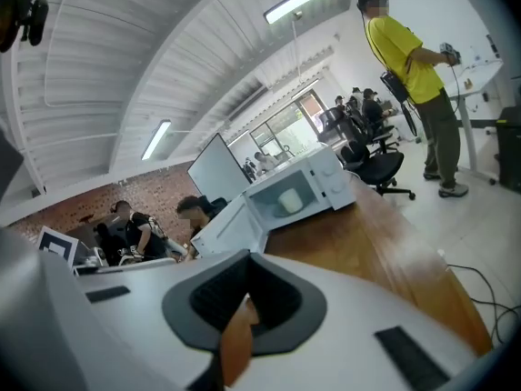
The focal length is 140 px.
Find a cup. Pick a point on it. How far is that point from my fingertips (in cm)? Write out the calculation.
Where the fingertips would meet: pixel (242, 243), depth ≈ 10.7 cm
Cup: pixel (289, 204), depth ≈ 61.4 cm
Forward = object depth − fingertip depth = 61.4 − 10.7 = 50.7 cm
Right of the fingertips ≈ 18.8 cm
Down from the fingertips ≈ 6.4 cm
Total distance = √(forward² + right² + down²) = √(50.7² + 18.8² + 6.4²) = 54.5 cm
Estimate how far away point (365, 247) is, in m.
0.282
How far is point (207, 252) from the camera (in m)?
0.338
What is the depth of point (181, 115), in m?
2.797
